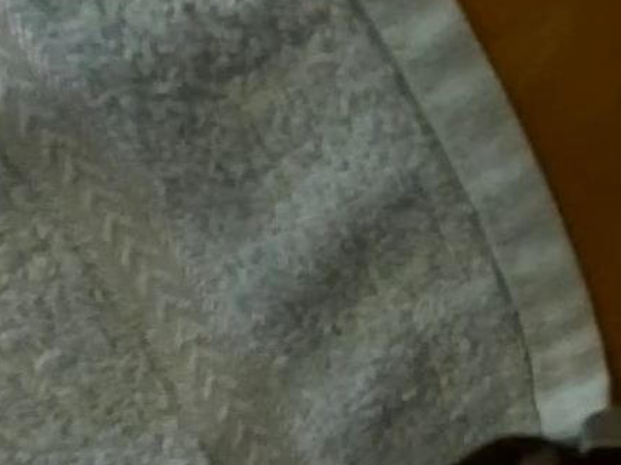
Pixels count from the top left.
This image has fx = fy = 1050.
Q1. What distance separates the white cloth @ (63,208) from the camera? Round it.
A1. approx. 0.20 m

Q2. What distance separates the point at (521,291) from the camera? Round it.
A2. approx. 0.20 m

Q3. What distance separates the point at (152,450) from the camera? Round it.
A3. approx. 0.21 m

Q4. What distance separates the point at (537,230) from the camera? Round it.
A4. approx. 0.19 m

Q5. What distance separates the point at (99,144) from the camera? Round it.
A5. approx. 0.19 m

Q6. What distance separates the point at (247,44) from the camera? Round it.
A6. approx. 0.19 m

